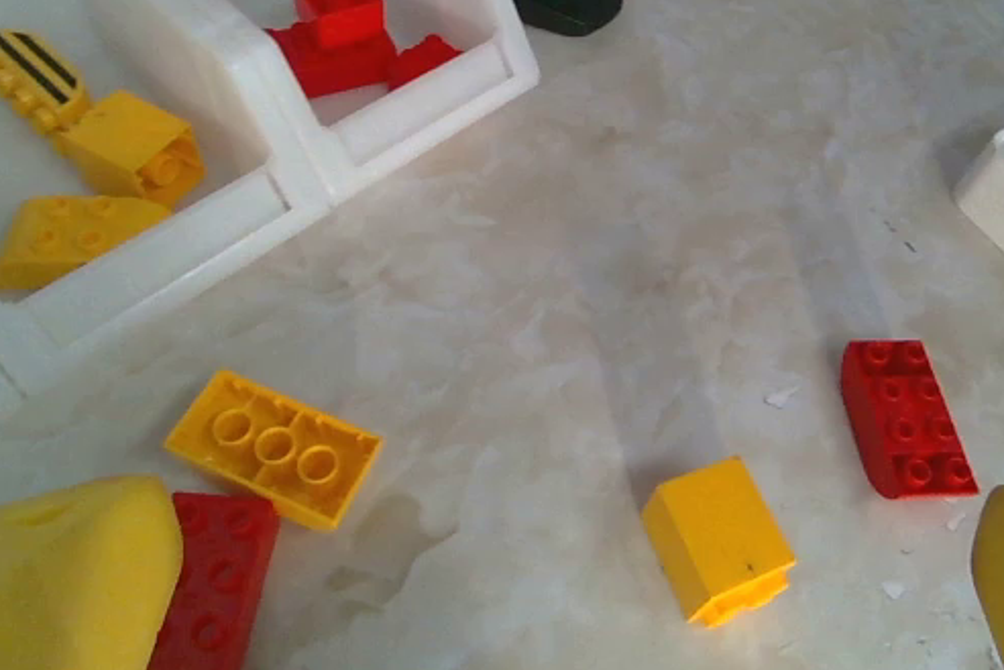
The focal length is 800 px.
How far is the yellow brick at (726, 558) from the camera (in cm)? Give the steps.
Physical span ~ 4.5 cm
Opposite edges: (688, 476), (749, 607)
Span in the image = sqrt((749 - 688)**2 + (607 - 476)**2) = 145 px
Distance from the camera = focal length * physical span / span in the image = 800 * 4.5 / 145 = 24.8 cm
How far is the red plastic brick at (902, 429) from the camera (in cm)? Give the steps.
Physical span ~ 6.0 cm
Opposite edges: (869, 342), (927, 495)
Span in the image = sqrt((927 - 869)**2 + (495 - 342)**2) = 164 px
Distance from the camera = focal length * physical span / span in the image = 800 * 6.0 / 164 = 29.3 cm
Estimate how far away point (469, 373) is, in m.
0.312
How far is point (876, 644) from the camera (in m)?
0.268
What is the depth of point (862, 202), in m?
0.394
